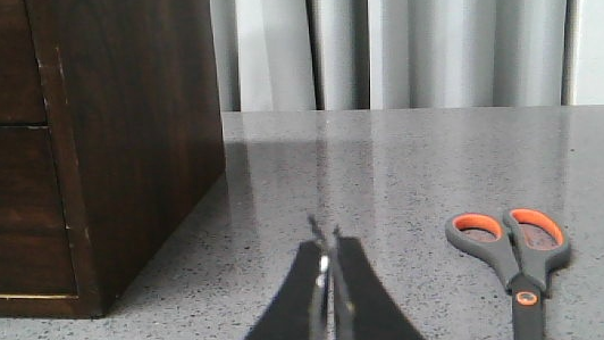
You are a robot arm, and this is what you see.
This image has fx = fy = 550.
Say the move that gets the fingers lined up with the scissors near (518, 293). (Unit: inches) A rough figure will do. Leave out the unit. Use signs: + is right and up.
[4, -5]
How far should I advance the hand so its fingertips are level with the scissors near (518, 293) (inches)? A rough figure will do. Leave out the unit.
6
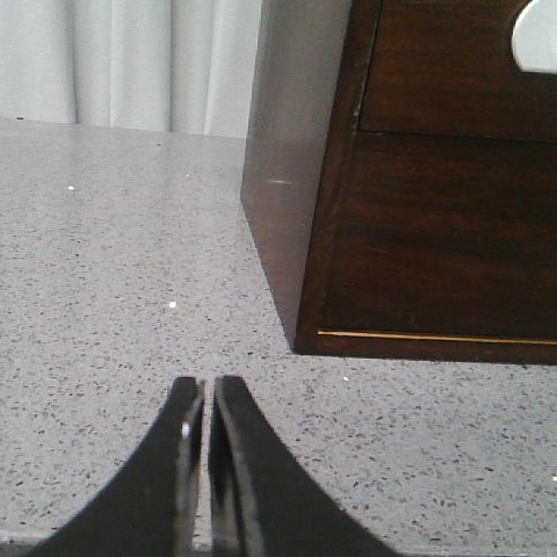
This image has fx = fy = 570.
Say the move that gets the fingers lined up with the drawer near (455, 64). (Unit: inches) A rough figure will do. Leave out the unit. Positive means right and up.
[4, 2]
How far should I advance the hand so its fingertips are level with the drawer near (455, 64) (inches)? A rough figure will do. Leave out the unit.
6
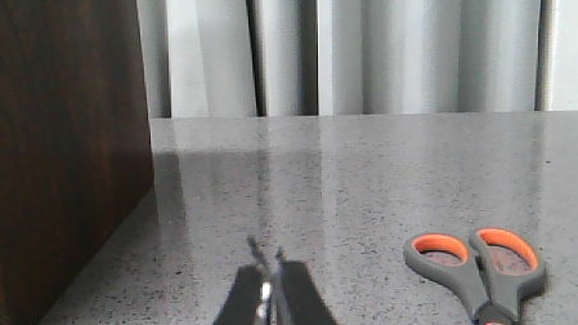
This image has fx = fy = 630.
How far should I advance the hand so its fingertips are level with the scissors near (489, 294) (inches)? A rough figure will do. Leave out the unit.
7
